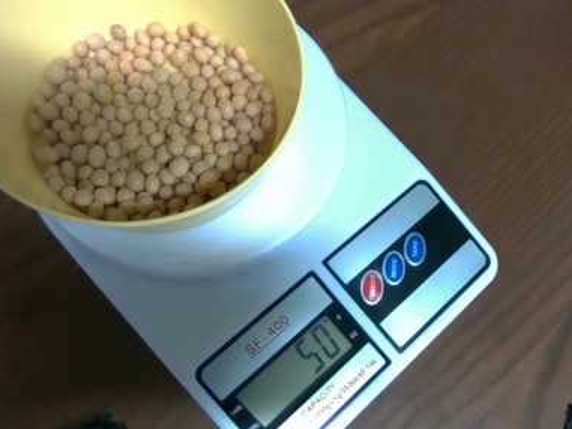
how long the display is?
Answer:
51 mm.
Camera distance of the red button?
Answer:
228 mm.
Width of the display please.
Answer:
18 mm.
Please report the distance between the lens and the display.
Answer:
217 mm.
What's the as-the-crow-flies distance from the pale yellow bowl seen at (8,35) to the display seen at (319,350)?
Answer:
166 mm.
